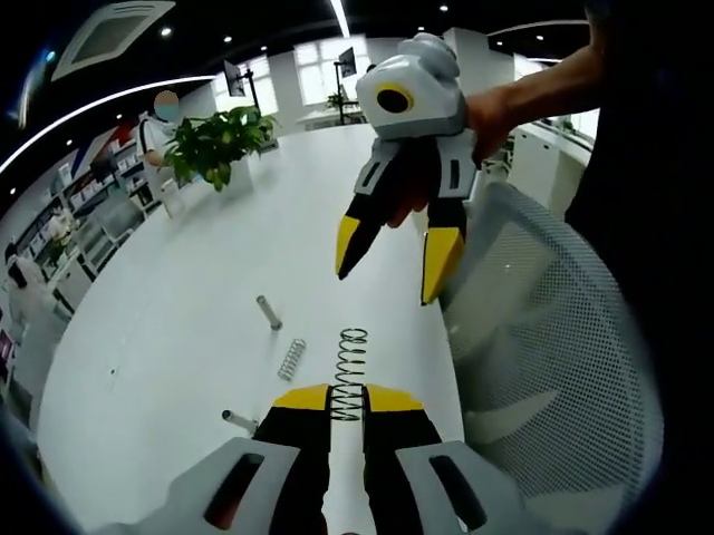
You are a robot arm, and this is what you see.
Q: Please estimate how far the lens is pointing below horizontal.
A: Roughly 42°
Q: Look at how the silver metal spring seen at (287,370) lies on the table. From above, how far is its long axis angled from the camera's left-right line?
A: Roughly 71°
